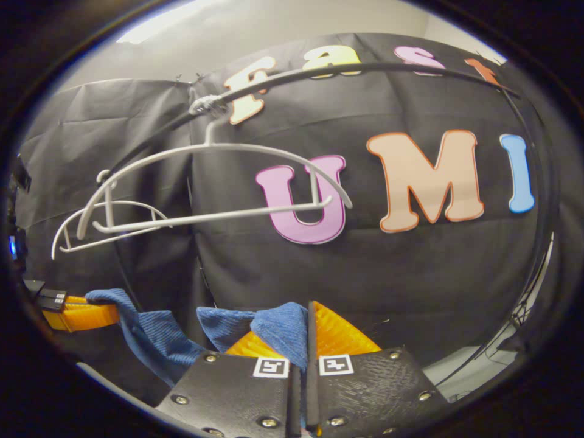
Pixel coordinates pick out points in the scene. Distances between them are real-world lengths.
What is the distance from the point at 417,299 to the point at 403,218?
0.313m

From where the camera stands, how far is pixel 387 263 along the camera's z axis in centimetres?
51.9

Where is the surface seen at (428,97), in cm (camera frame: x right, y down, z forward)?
(42.4, -44.5, 38.1)

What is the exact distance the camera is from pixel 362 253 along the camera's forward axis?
0.546m

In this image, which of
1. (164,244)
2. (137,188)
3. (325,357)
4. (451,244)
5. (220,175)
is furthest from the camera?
(220,175)

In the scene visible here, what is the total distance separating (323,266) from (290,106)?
616mm

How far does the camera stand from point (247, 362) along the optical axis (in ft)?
0.200

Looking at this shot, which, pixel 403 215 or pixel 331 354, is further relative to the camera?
pixel 403 215

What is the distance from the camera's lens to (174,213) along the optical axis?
2.106 ft

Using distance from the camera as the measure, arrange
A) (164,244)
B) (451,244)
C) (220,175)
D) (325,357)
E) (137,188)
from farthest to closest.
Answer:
(220,175) → (164,244) → (137,188) → (451,244) → (325,357)

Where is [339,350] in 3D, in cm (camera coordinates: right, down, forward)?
(2.3, 7.5, 7.4)

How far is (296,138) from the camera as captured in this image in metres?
0.568

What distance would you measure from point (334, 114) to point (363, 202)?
1.053 feet

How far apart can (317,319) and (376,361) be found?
5.8 cm

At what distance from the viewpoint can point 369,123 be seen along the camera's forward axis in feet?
1.545

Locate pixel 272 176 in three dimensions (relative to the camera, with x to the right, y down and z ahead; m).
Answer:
(-0.065, -0.156, 0.620)

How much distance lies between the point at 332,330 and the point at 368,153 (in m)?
0.521

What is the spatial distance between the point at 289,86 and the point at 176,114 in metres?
0.482

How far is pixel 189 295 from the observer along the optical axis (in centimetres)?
67.6

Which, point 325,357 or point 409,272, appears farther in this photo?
point 409,272

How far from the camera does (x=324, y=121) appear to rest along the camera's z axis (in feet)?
1.723

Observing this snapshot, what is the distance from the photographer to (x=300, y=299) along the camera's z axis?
633 millimetres

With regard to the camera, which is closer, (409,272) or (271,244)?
(409,272)
